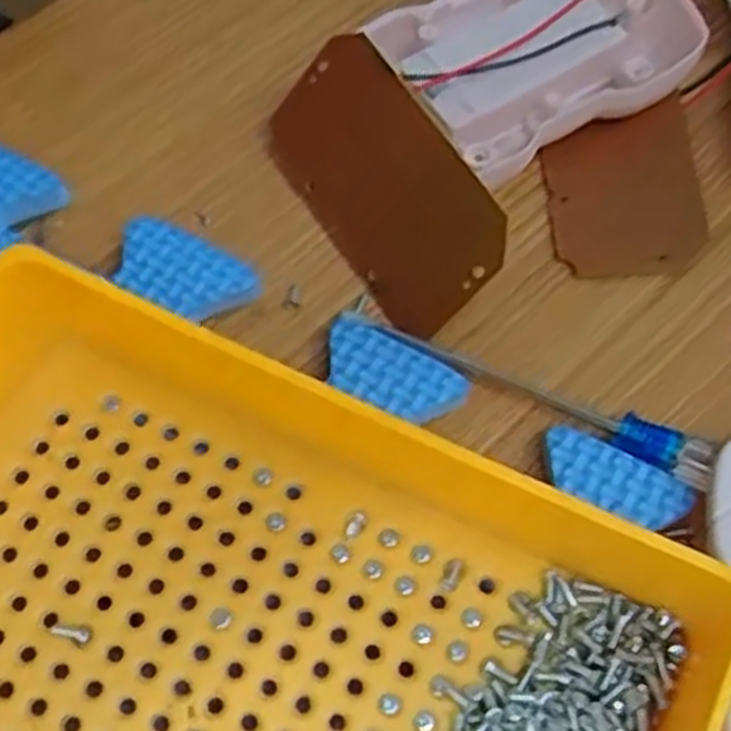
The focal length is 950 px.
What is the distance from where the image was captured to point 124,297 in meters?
0.174

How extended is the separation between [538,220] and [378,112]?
0.157 ft

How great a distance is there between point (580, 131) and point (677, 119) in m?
0.028

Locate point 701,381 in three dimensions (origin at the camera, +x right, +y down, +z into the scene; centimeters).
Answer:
(8.0, 0.4, 22.2)

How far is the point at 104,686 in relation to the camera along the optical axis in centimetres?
17.2

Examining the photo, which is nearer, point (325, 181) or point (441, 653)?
point (441, 653)

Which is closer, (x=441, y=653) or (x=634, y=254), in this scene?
(x=441, y=653)

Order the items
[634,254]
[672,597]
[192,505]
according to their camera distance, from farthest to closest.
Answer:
[634,254]
[192,505]
[672,597]

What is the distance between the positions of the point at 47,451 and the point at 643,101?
17.0 cm

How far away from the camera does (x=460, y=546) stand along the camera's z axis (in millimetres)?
182

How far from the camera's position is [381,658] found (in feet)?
0.572

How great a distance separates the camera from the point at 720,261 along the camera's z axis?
23.3 centimetres

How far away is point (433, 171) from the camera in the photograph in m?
0.222

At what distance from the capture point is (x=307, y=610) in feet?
0.584

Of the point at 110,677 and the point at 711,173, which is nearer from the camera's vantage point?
the point at 110,677

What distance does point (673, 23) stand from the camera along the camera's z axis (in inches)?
9.62

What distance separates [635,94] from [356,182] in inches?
3.00

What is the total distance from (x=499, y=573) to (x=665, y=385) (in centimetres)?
7.1

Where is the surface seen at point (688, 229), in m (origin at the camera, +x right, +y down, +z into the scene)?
(0.080, -0.033, 0.233)

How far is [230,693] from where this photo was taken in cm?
17.1

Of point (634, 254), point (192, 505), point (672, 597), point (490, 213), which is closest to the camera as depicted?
point (672, 597)

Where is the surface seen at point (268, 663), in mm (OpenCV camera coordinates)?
(-18, 55, 174)

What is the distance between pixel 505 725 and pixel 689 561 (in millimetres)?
44
